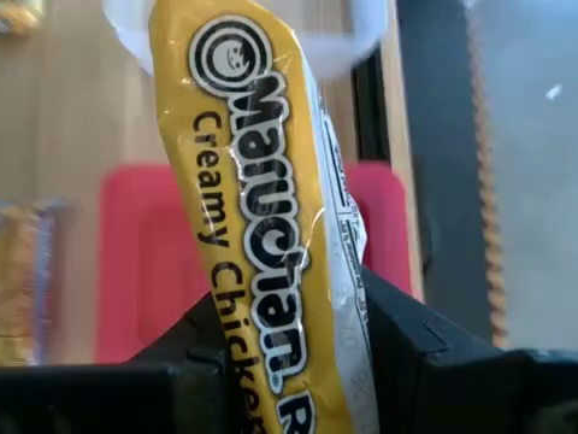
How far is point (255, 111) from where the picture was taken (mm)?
about 68 mm
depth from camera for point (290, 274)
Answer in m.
about 0.066 m
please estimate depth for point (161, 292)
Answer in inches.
about 10.7 in
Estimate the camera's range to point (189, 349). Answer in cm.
about 6.2 cm
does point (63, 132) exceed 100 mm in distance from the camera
yes
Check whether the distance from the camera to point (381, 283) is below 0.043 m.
no
